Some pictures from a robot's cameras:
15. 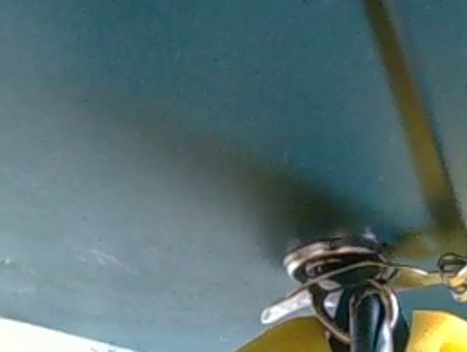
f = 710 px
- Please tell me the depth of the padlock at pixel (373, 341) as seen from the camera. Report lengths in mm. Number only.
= 73
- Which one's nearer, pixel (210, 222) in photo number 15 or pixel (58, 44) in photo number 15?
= pixel (58, 44) in photo number 15
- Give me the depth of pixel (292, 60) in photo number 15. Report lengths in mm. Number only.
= 51
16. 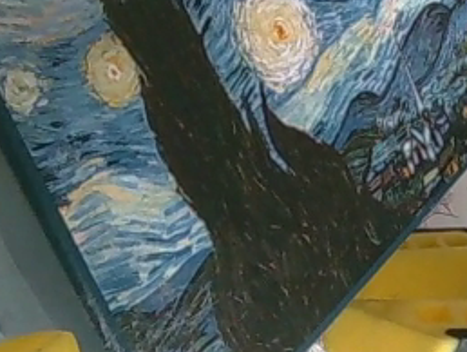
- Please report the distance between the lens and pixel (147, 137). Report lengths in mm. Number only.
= 125
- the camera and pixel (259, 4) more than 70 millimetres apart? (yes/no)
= Yes.
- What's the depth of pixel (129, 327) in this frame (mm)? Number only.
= 120
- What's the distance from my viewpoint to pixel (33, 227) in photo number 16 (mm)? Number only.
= 116
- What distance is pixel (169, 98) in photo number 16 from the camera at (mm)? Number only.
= 128
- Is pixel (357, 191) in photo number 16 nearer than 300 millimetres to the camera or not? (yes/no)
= Yes.
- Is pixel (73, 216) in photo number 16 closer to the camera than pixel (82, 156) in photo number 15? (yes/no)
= No.
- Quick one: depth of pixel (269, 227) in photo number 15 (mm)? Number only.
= 79
